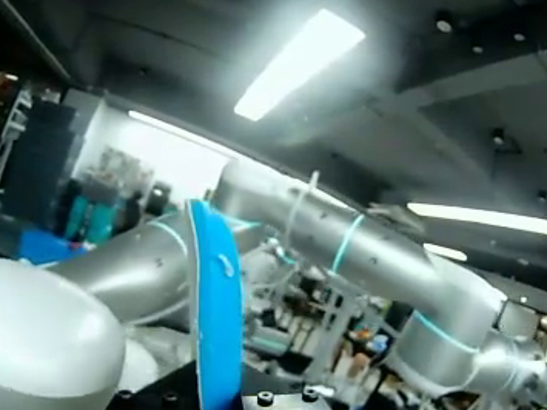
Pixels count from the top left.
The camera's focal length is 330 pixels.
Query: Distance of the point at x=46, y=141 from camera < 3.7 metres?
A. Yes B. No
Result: A
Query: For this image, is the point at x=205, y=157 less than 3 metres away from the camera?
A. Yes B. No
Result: B
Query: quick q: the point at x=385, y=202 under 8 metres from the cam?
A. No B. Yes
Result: B
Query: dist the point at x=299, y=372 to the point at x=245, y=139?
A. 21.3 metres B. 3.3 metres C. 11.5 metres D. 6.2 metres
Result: B
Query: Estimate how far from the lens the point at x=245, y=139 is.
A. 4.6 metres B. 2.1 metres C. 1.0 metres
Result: A
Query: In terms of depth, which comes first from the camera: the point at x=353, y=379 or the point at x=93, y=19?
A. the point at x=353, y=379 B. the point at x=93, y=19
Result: A
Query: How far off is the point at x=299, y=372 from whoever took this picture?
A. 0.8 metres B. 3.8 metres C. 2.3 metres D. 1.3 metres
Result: C
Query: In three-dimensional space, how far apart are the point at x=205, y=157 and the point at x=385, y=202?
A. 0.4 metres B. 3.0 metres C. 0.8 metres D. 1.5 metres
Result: B
